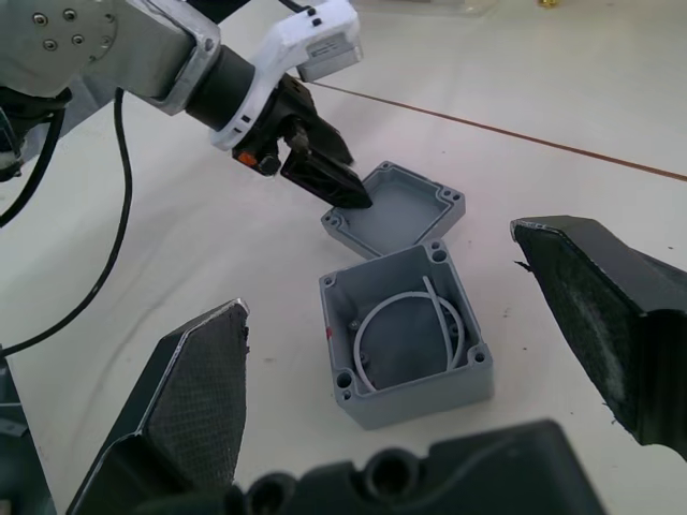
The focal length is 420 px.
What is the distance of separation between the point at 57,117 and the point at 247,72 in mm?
111

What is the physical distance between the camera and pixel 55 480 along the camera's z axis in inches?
10.49

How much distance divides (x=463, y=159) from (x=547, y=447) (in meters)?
0.296

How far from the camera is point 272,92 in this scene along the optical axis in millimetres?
255

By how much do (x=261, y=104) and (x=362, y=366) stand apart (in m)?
0.161

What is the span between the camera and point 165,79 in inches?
9.32

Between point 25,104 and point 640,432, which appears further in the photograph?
point 25,104

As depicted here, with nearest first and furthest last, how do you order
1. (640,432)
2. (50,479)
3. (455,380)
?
(640,432) < (455,380) < (50,479)

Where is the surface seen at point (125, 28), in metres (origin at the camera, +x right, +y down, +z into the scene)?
(-0.111, -0.112, 0.209)

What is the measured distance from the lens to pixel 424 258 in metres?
0.225

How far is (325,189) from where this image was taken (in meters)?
0.284

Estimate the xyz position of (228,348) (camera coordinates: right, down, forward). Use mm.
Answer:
(-26, 21, 93)

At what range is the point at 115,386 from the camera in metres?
0.299

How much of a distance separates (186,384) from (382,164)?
0.255 meters

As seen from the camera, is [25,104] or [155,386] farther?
[25,104]

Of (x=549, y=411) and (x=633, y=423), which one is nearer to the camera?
(x=633, y=423)

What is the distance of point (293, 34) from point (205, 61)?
0.051 m

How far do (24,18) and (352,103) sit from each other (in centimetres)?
25.5

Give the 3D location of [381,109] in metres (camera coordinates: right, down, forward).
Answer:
(0.031, -0.127, 0.376)

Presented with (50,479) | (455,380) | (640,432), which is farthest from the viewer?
(50,479)

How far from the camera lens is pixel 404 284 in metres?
0.236

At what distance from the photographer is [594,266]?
0.229 ft

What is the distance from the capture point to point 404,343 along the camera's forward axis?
0.220 metres
